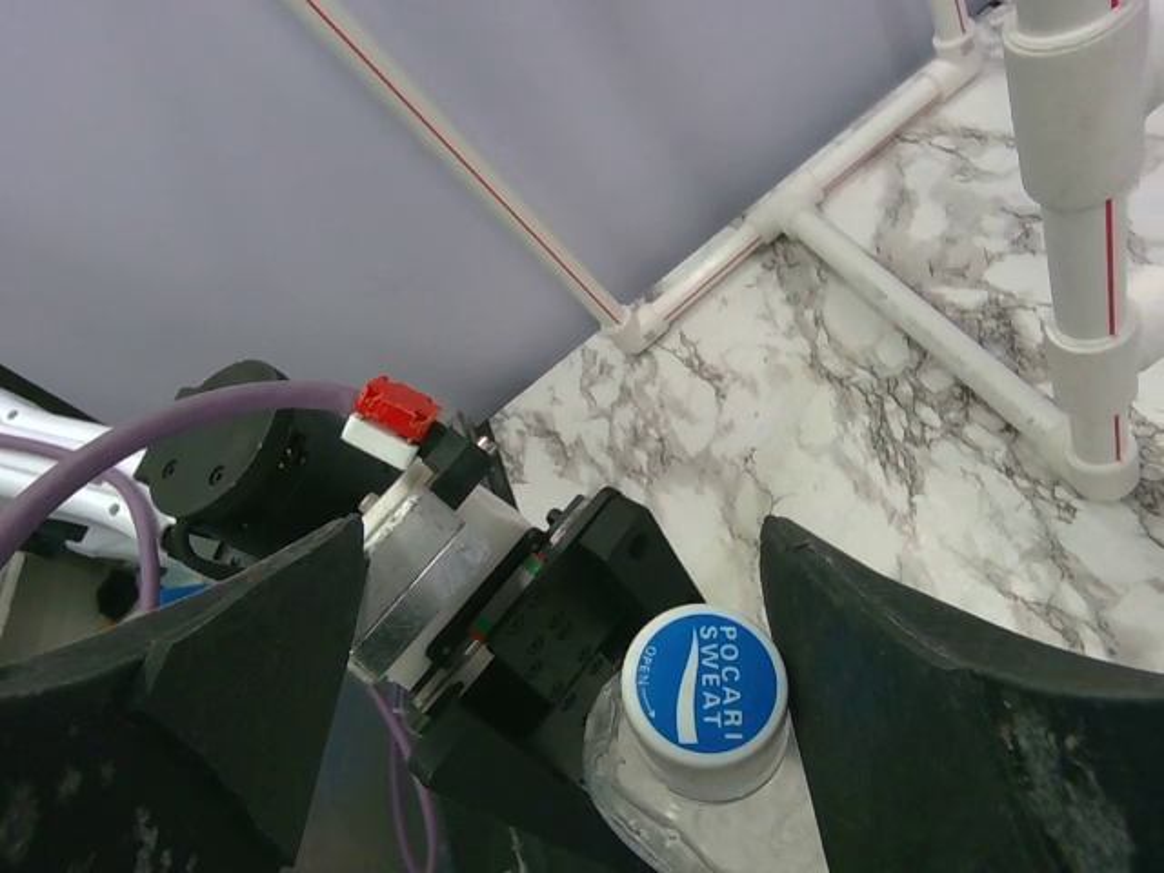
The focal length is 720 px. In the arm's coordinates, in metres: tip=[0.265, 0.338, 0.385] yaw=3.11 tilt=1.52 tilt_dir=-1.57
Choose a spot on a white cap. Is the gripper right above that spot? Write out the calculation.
White cap: at (704, 677)
Going straight down, the gripper lands at: (931, 800)
Error right in the image ≈ 0.026 m (as if seen from straight overhead; perspective puts the point's pixel left of the landing spot)
Error up in the image ≈ -0.032 m (as if seen from straight overhead; perspective puts the point's pixel above the landing spot)
Image right, in the arm's axes = (cos(yaw), sin(yaw)) = (cos(3.11), sin(3.11)) = (-1.000, 0.032)
Image up, in the arm's axes = (-sin(yaw), cos(yaw)) = (-0.032, -1.000)
Move = error right · image right + error up · image up = 0.026 · (-1.000, 0.032) + (-0.032) · (-0.032, -1.000) = (-0.025, 0.033) m
New position = tip + move = (0.265, 0.338) + (-0.025, 0.033) = (0.240, 0.371) m
Length of the move = √((-0.025)² + 0.033²) = 0.041 m
Lined up (within 0.02 m)? 0.041 ≥ 0.02, so no
